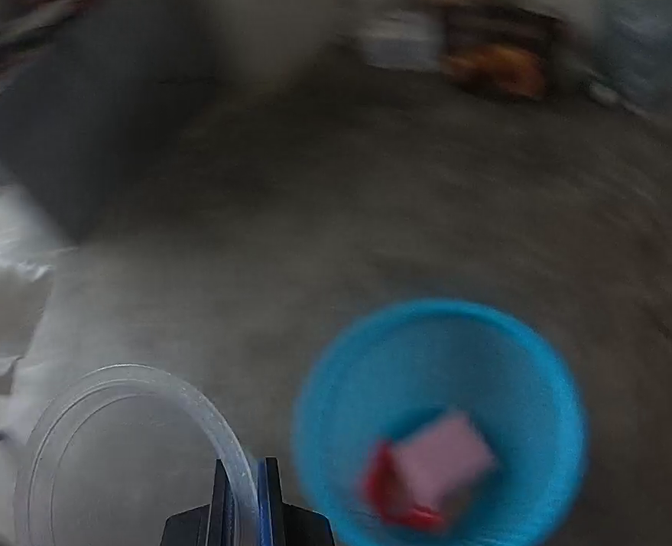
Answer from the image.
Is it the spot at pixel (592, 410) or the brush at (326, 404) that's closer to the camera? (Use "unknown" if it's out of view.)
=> unknown
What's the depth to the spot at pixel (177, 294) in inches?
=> Roughly 31.1 inches
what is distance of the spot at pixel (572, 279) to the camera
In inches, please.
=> Roughly 26.9 inches
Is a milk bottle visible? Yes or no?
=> No
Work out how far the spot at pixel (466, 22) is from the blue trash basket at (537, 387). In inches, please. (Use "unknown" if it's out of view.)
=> Roughly 31.3 inches
